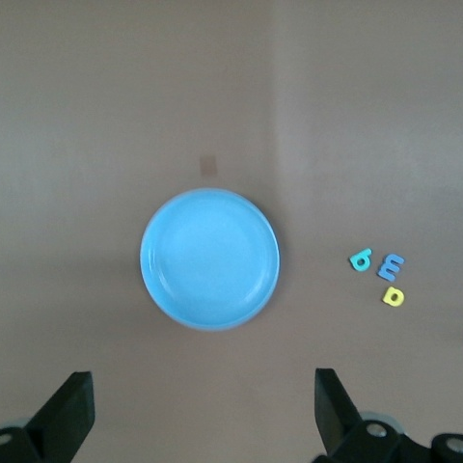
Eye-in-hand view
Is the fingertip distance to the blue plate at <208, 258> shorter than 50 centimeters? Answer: Yes
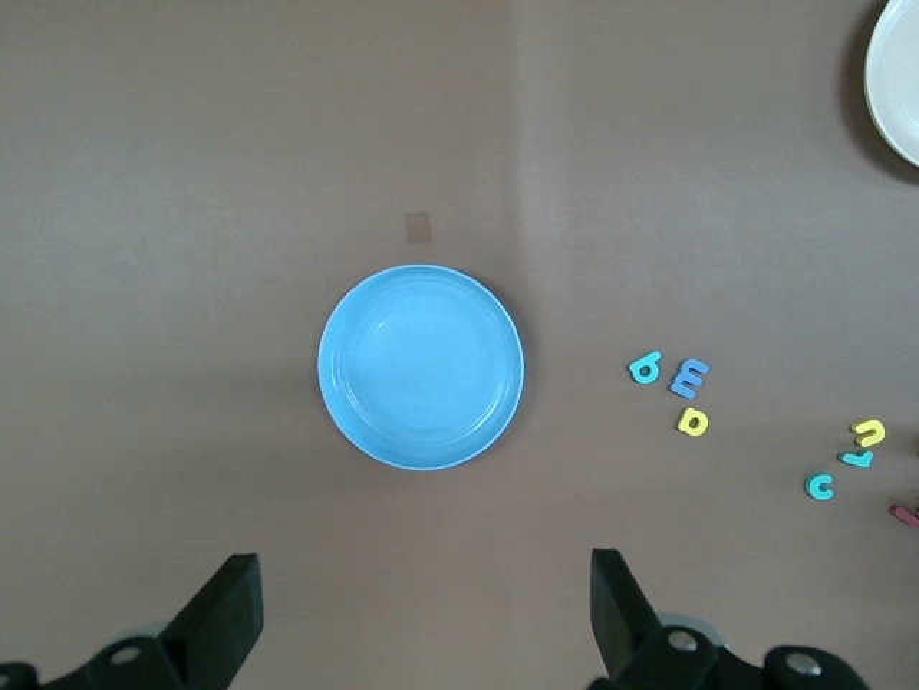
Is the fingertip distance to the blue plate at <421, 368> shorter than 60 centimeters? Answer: Yes
